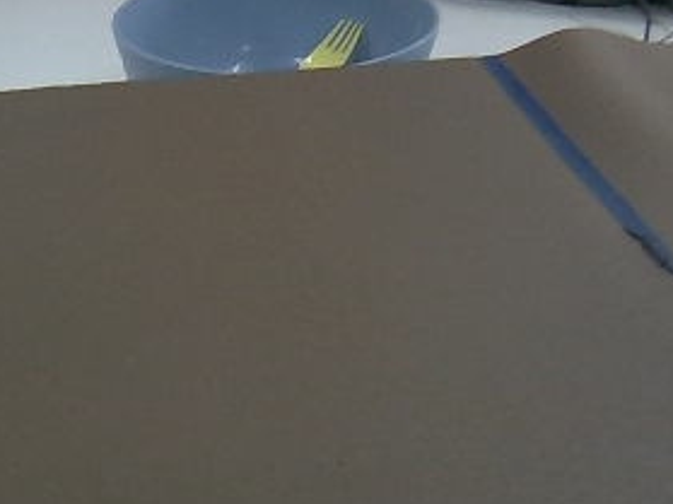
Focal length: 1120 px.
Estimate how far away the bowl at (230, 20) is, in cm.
68.3
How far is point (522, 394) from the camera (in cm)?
35.9
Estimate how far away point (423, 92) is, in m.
0.55
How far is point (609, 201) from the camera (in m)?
0.46
